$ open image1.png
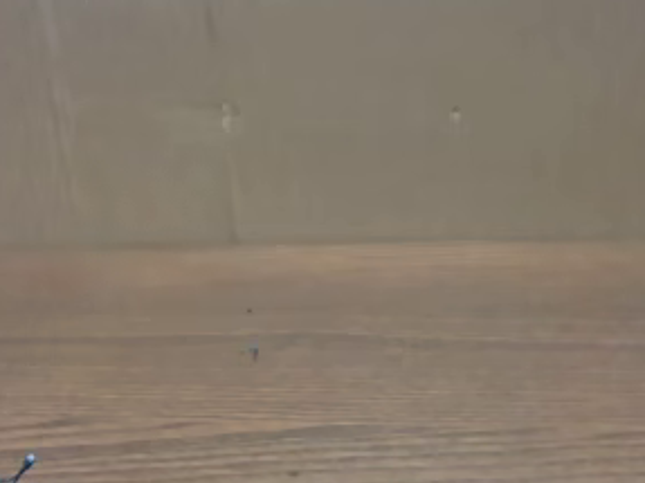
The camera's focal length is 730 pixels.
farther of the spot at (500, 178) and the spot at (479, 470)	The spot at (500, 178).
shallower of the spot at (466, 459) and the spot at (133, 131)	The spot at (466, 459).
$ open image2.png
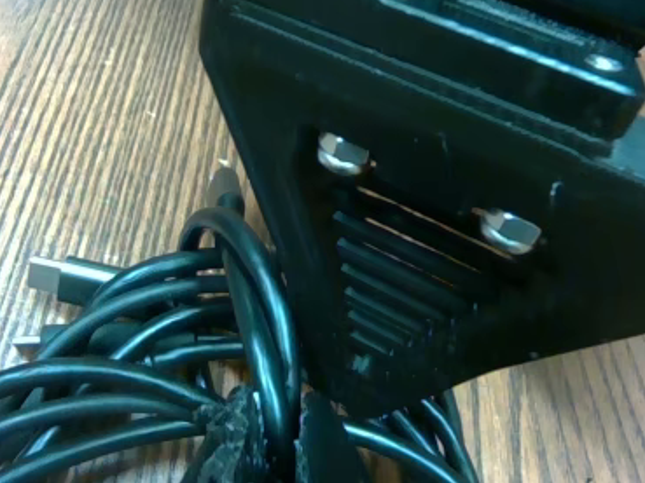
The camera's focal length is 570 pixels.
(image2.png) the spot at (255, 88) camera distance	6.4 centimetres.
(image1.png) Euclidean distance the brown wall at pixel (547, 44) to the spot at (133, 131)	35.0 centimetres.
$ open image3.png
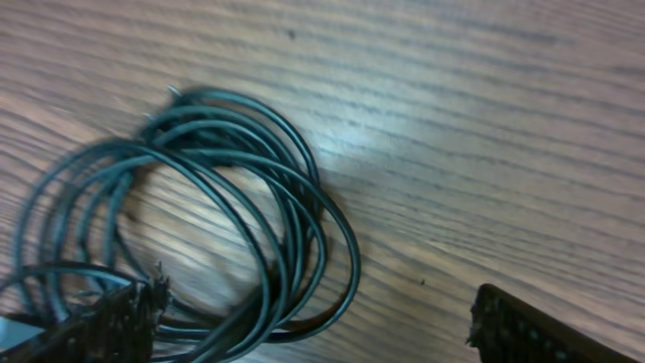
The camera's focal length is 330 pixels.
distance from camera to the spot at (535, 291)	16.2 centimetres.
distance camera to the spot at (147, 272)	17.4 centimetres.
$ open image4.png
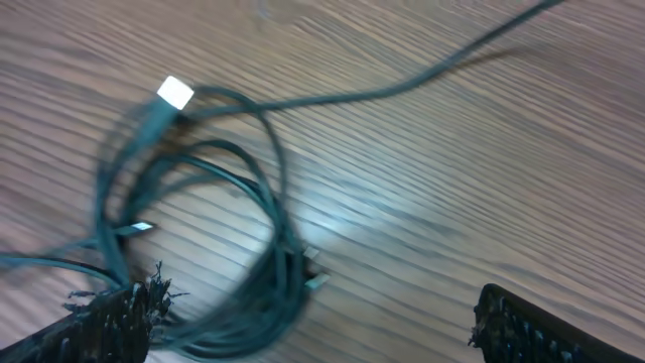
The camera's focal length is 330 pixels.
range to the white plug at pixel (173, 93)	21.8 centimetres.
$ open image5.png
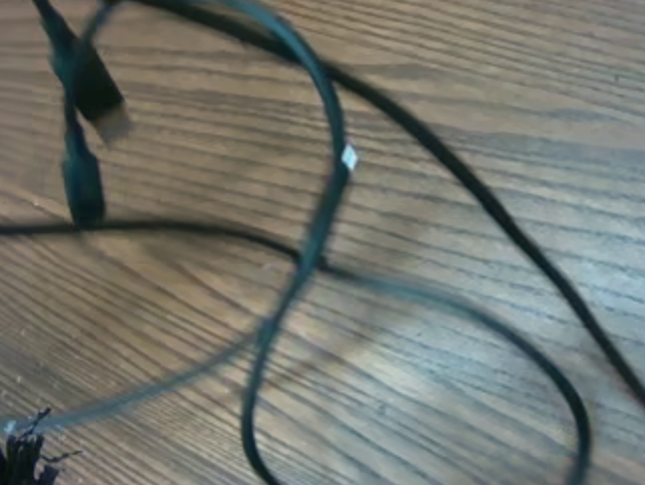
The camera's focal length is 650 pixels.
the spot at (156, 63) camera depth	33.2 centimetres.
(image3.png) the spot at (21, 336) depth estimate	16.9 centimetres.
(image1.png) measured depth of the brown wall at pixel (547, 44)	56.2 centimetres.
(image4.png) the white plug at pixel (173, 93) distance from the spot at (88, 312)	17.8 centimetres.
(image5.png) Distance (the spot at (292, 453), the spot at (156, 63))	20.1 centimetres.
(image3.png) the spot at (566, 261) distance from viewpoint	16.2 centimetres.
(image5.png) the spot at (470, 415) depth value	24.8 centimetres.
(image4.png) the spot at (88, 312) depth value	7.0 centimetres.
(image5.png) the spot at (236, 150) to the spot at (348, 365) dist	11.3 centimetres.
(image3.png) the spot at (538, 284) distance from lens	16.2 centimetres.
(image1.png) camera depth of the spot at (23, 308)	57.6 centimetres.
